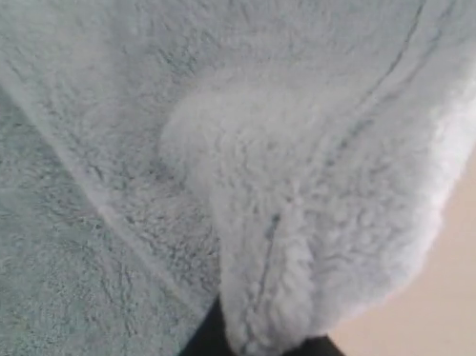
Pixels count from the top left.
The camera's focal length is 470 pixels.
Give the horizontal offset in the image from the fingertips to the towel seen at (147, 99).
3.0cm left.

Using the camera on my hand, how far up or down is the towel seen at (147, 99) from where I point?
4.9cm up.

